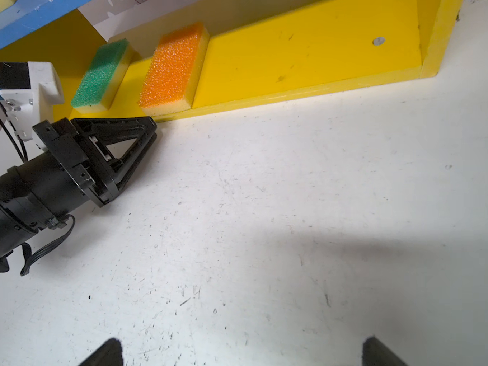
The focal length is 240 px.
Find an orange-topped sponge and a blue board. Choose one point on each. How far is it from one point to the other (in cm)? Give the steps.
Orange-topped sponge: pixel (170, 83), depth ≈ 29.1 cm
Blue board: pixel (22, 18), depth ≈ 21.3 cm
Difference across the image ≈ 10.8 cm
Depth difference = 29.1 − 21.3 = 7.8 cm
Distance = √(difference across the image² + depth difference²) = √(10.8² + 7.8²) = 13.3 cm
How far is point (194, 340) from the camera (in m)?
0.201
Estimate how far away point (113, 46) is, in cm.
38.7
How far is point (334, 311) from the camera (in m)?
0.168
